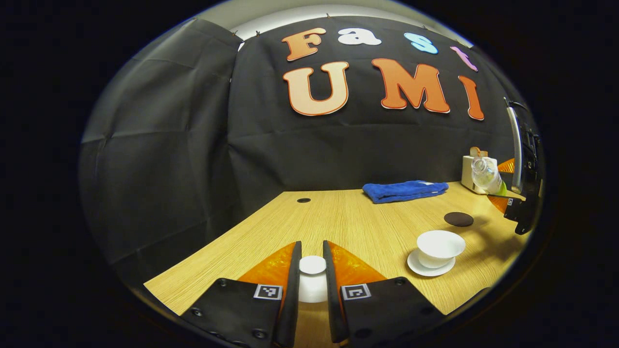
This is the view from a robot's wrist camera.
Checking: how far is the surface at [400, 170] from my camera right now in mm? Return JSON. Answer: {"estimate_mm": 603}
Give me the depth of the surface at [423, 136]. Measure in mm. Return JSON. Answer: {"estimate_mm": 533}
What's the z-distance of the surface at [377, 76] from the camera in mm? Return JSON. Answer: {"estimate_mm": 514}
